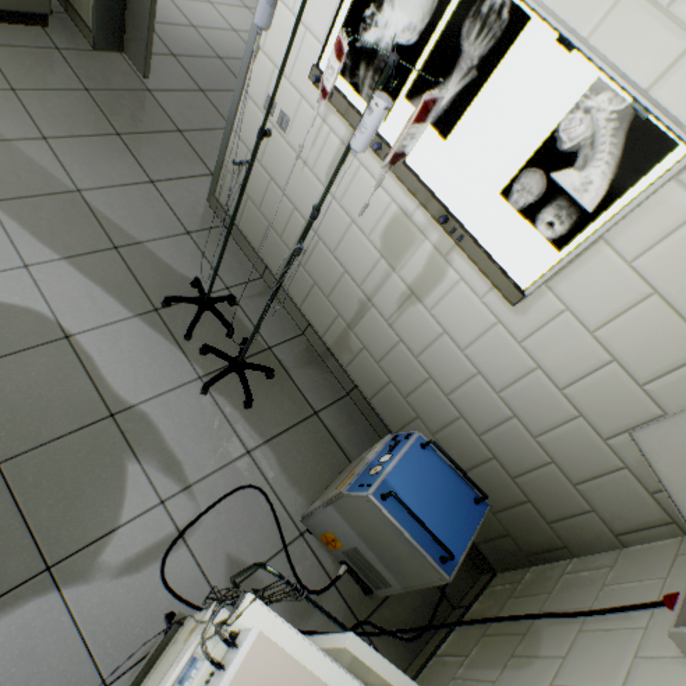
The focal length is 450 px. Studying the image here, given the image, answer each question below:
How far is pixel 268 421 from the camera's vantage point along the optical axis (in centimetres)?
247

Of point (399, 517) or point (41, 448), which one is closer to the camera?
point (399, 517)

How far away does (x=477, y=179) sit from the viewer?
1.77 m

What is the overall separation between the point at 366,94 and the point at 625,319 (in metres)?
1.36

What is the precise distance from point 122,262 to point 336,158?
141cm

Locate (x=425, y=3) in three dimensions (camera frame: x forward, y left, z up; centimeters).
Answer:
(170, -29, 121)

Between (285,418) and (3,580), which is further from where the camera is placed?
(285,418)

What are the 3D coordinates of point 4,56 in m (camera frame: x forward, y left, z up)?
(3.14, 2.45, 2.06)

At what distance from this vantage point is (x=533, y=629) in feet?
5.88

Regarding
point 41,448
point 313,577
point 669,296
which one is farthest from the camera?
point 313,577

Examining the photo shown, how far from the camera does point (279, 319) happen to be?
293 cm

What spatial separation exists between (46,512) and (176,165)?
2.56 meters

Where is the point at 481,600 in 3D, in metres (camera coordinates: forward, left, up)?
(2.30, -0.71, -1.33)

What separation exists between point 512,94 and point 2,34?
150 inches

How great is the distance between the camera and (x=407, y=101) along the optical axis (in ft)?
6.10

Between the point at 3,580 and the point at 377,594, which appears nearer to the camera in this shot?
the point at 3,580

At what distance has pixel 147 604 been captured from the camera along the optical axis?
1.74 metres

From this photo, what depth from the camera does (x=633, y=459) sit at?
1809mm

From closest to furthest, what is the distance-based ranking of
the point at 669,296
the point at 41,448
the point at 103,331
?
the point at 669,296
the point at 41,448
the point at 103,331

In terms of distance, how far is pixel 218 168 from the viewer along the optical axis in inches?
119

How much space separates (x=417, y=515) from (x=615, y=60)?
1.65 meters

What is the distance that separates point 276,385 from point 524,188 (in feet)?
5.33

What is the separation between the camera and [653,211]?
153 cm
